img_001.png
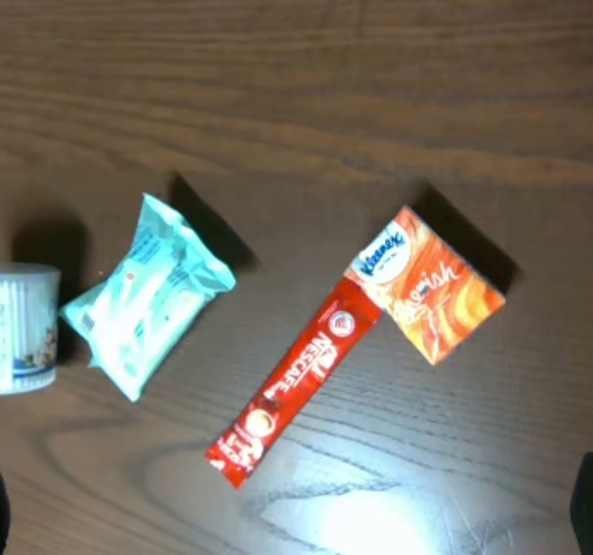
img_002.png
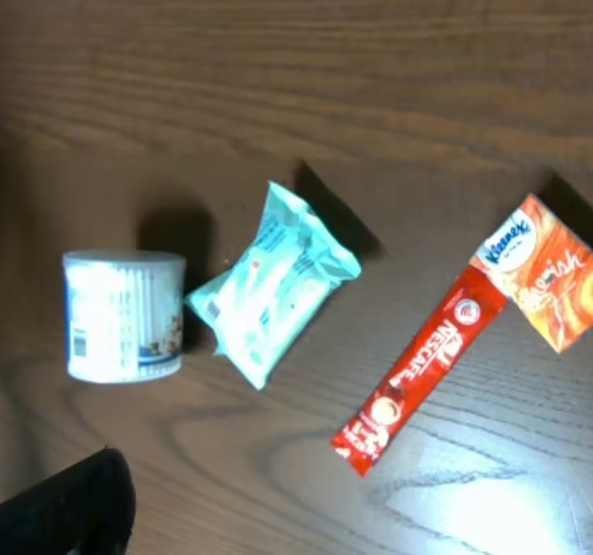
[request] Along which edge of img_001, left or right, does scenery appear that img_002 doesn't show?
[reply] right
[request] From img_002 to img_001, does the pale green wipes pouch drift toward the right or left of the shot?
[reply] left
